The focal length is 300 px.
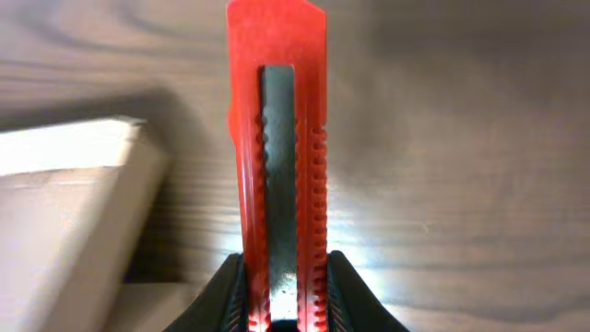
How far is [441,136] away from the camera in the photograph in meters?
0.198

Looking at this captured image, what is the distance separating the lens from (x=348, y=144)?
0.211m

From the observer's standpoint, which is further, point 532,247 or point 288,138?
point 532,247

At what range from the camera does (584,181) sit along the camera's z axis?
0.183m

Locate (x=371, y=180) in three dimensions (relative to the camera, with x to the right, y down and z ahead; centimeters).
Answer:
(5.6, 1.1, 21.0)

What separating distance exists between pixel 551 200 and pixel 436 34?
0.129 m

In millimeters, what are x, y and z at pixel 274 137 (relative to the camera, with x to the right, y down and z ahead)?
(-4, -6, 72)

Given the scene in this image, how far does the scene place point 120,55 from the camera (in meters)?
0.242

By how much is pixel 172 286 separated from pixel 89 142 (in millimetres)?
131

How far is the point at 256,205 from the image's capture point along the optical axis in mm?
73

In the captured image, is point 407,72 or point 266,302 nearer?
point 266,302

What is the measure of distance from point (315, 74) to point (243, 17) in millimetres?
20

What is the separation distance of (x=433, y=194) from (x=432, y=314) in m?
0.087

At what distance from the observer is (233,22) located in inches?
2.63

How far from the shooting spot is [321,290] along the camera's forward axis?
0.230 feet

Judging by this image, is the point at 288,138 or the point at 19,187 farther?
the point at 19,187

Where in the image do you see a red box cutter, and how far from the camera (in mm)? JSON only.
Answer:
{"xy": [279, 158], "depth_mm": 72}

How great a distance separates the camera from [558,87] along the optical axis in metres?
0.181
